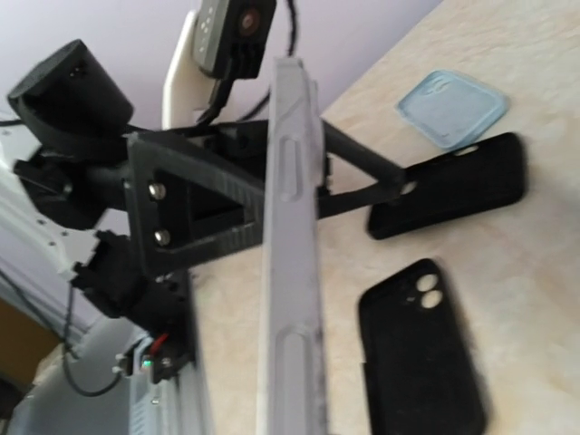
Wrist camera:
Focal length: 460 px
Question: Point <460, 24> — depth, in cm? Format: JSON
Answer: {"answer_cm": 58}

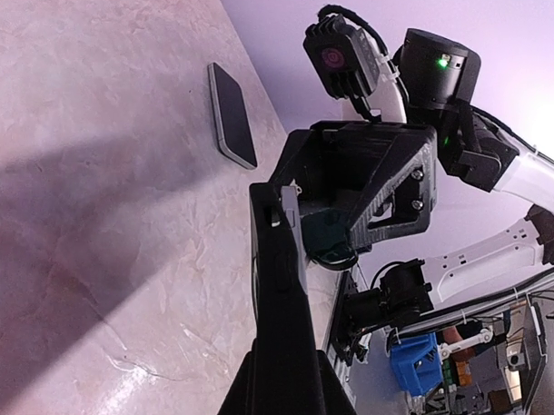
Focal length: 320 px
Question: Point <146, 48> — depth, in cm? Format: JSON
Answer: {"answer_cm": 28}

